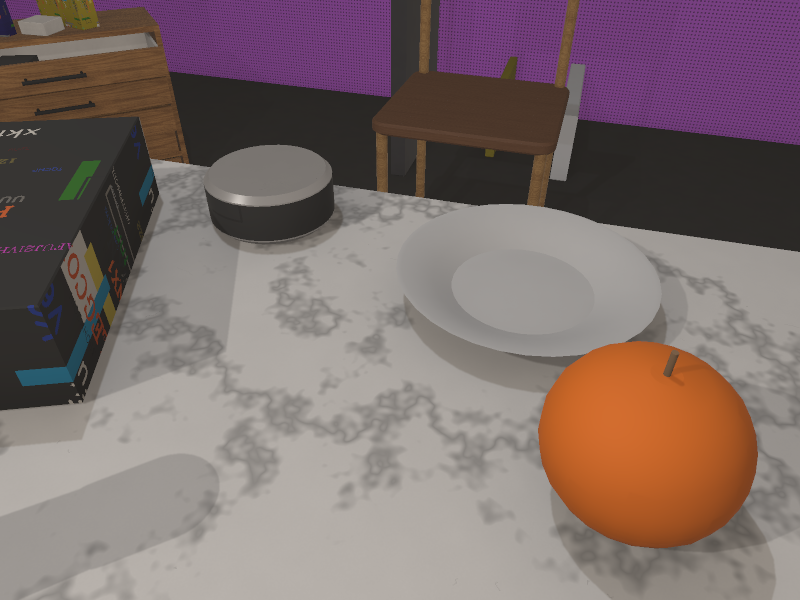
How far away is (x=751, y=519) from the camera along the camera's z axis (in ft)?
0.798

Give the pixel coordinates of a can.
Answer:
(270, 193)

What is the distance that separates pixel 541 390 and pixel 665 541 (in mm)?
102

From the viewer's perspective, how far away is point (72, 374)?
10.99 inches

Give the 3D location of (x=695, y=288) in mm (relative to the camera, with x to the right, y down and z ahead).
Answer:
(176, -7, 364)

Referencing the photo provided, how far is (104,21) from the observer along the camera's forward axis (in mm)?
1892

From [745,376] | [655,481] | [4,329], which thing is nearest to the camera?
[655,481]

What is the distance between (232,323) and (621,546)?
0.721ft

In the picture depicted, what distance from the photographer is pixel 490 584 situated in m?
0.222

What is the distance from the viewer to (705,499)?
194 mm

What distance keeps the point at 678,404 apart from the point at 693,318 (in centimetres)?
16.2

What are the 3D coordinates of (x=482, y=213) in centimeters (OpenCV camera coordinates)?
(5.4, -5.7, 39.9)

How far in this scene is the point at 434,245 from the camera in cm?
37.5

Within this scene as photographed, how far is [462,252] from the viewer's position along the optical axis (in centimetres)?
38.1

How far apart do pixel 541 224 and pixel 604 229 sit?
39 millimetres

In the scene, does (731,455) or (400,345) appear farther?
(400,345)

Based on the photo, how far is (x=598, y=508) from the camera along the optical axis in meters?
0.207
